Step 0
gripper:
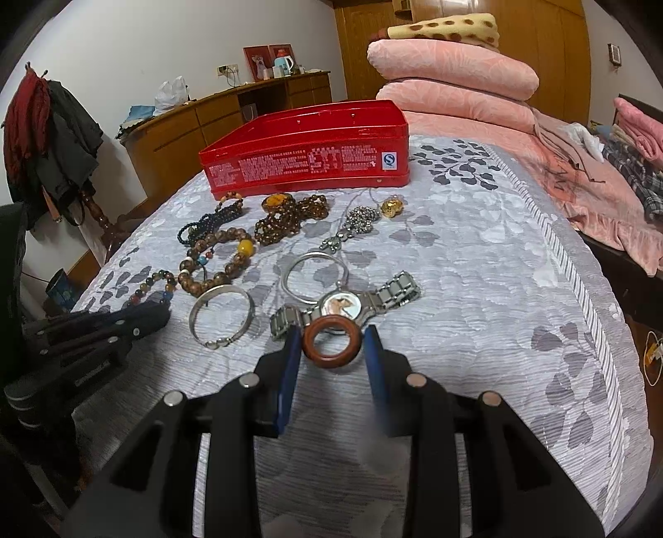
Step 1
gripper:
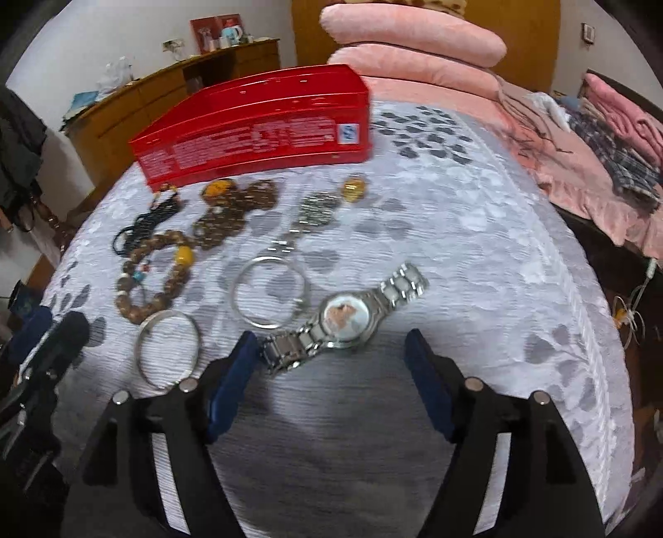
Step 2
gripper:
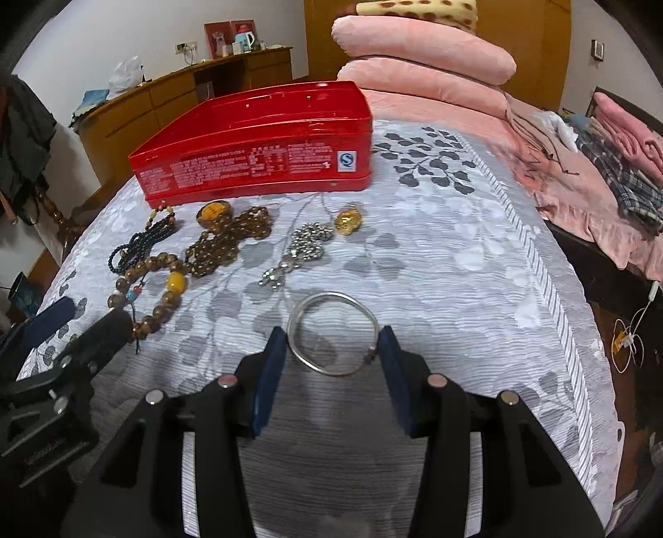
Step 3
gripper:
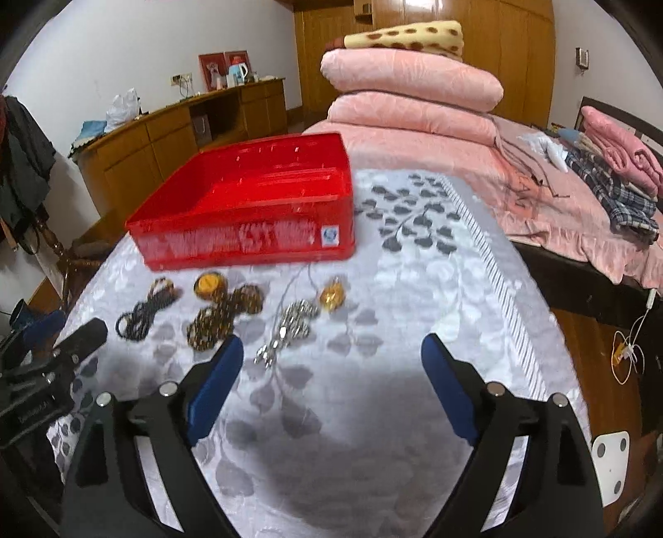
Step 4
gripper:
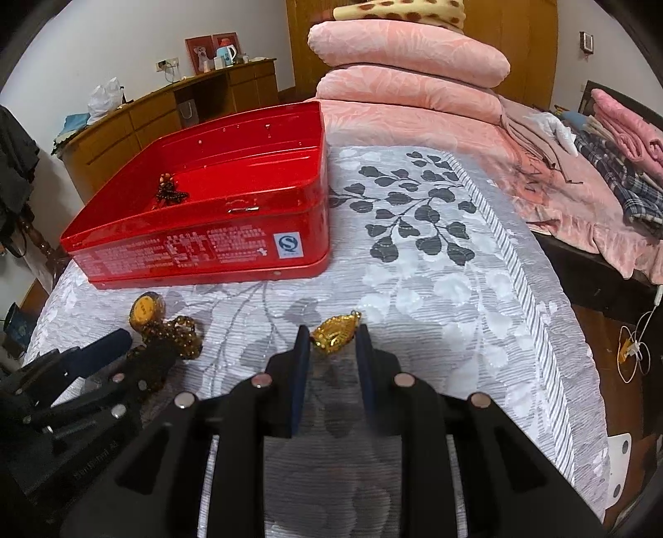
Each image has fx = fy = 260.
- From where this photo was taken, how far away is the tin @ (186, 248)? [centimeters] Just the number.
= 14.3
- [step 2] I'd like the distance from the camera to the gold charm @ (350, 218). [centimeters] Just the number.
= 18.8
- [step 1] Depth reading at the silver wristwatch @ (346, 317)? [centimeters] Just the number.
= 11.8
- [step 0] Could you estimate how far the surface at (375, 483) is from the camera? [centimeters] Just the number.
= 8.0
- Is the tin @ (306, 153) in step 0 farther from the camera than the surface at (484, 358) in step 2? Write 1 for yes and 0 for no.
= 1
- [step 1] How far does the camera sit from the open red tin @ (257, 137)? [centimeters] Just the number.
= 19.1
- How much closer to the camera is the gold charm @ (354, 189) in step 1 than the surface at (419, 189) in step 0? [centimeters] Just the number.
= 6.3
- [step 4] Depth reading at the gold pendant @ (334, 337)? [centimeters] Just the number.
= 12.4
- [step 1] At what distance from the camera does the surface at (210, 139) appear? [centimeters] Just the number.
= 18.5
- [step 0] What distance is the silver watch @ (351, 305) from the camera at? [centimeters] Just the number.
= 14.8
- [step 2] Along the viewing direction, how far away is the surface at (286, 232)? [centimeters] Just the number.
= 18.9
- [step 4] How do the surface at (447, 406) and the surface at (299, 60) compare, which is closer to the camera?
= surface at (447, 406)
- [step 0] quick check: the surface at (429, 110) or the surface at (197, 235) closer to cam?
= surface at (197, 235)
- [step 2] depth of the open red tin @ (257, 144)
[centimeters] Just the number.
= 18.3
